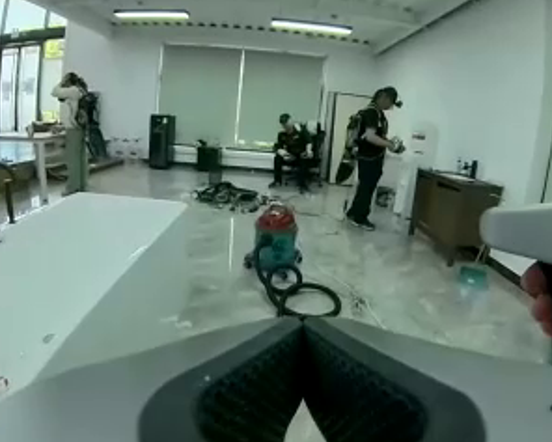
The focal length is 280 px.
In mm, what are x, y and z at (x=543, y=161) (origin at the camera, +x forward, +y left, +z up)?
(1796, -2315, 452)

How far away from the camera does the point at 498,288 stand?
1.957 meters

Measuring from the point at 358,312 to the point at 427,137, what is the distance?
266.1 centimetres

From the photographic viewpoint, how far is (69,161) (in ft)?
10.535

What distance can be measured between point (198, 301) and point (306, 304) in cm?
67.9

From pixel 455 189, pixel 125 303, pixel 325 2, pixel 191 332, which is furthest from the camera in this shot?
pixel 325 2

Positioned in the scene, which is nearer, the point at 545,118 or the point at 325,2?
the point at 545,118

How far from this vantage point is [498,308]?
1.705 m

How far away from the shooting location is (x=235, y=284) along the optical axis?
197.2 centimetres

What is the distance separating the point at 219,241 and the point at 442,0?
4.041 metres

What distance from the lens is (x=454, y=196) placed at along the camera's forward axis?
7.373ft

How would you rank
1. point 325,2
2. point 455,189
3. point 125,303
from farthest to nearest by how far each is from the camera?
point 325,2 > point 455,189 > point 125,303

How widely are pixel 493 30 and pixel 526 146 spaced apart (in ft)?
4.528

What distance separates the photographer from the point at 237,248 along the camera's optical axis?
98.36 inches

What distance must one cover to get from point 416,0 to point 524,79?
2166mm

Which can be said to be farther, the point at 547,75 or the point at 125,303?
the point at 547,75

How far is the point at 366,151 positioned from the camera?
9.697 feet

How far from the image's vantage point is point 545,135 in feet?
5.662

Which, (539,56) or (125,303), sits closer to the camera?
(125,303)

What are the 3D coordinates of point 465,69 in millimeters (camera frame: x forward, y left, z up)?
(2576, -2213, 1737)

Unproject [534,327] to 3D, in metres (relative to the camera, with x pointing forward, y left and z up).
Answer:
(1.467, -1.746, -0.804)

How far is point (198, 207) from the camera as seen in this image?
135.85 inches

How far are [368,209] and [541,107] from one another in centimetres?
211.6
